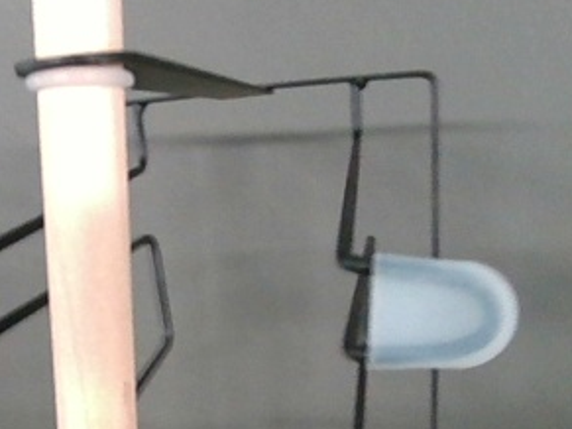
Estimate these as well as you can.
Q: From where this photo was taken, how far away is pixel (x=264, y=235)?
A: Its depth is about 38.5 cm.
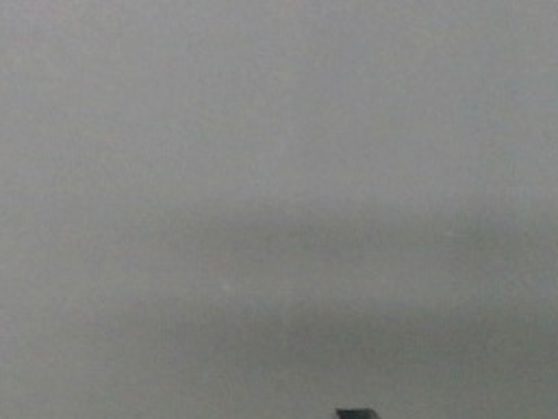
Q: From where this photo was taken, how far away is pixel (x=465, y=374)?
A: Its depth is about 63.5 cm.
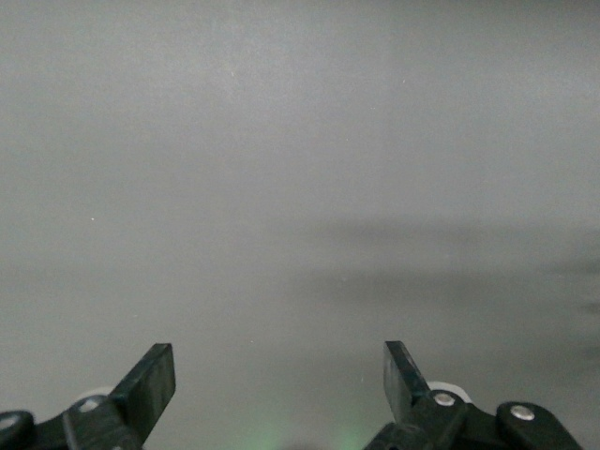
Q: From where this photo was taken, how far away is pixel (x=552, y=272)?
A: Its depth is about 53.8 cm.
